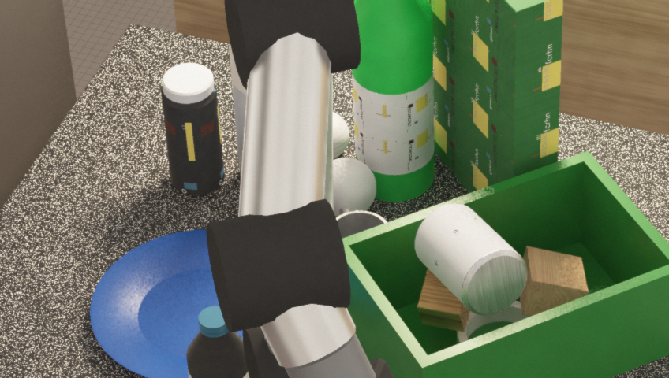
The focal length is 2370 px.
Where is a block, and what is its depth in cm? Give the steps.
Pixel: (441, 305)
Edge pixels: (421, 295), (466, 307)
Size in the image = √((466 - 421)² + (307 - 295)²) = 47 px
Physical size ≈ 4.8 cm
Depth = focal length × physical size / size in the image = 2370 × 4.8 / 47 = 242.0 cm
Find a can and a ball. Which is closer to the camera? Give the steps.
Can: at (470, 259), depth ≈ 233.6 cm
Ball: at (353, 185), depth ≈ 258.2 cm
Depths: 233.6 < 258.2
Answer: can
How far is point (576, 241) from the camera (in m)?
2.577
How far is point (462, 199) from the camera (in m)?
2.464
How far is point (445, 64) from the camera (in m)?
2.586
